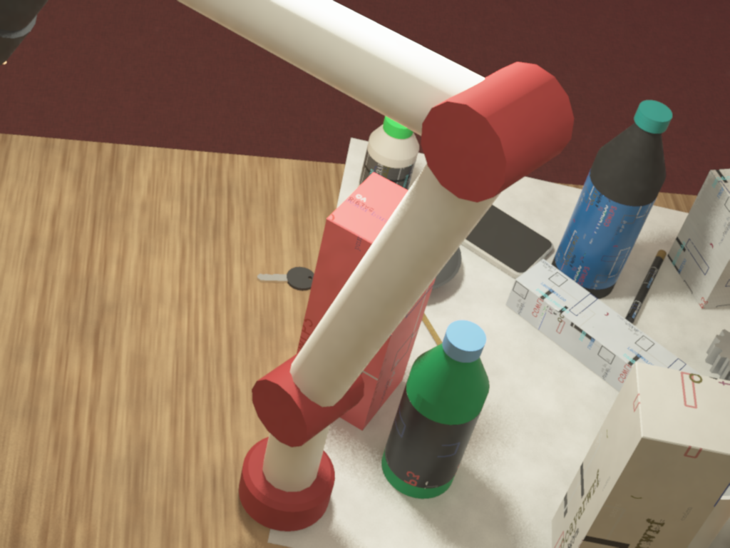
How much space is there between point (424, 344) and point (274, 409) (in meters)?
0.275

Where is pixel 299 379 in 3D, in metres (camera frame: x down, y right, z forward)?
(0.072, -0.045, 0.826)

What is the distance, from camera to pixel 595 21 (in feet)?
10.311

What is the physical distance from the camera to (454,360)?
883mm

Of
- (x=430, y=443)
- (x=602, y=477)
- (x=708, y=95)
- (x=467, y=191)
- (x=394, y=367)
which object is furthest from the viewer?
(x=708, y=95)

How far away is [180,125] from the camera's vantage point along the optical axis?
2.540 meters

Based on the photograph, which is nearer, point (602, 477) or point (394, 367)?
point (602, 477)

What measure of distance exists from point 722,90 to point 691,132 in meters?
0.228

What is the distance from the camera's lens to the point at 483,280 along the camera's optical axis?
1.167m

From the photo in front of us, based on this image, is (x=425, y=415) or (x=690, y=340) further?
(x=690, y=340)

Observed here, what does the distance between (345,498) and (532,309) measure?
0.913 ft

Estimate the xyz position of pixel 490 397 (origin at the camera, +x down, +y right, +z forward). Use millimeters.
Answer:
(109, 111, 1063)

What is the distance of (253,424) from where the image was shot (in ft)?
3.267

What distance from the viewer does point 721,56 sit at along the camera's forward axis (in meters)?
3.137

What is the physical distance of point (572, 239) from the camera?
1144mm

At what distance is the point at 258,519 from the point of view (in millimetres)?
923

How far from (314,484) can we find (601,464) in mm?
216
